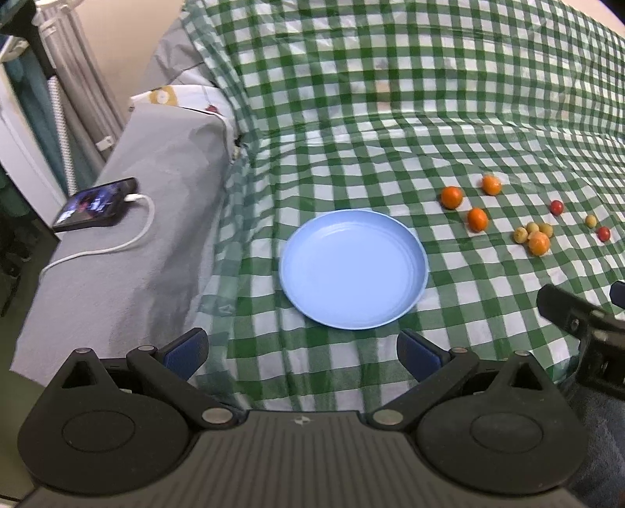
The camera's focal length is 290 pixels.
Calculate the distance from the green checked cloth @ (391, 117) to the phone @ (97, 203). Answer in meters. Around 0.63 m.
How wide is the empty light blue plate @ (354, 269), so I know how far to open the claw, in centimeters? The empty light blue plate @ (354, 269): about 20 cm.
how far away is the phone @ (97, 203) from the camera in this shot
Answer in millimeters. Somewhere near 306 mm.
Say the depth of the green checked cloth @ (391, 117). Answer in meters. Maybe 0.61 m.
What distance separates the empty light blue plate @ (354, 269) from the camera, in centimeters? Roughly 39 cm from the viewpoint.
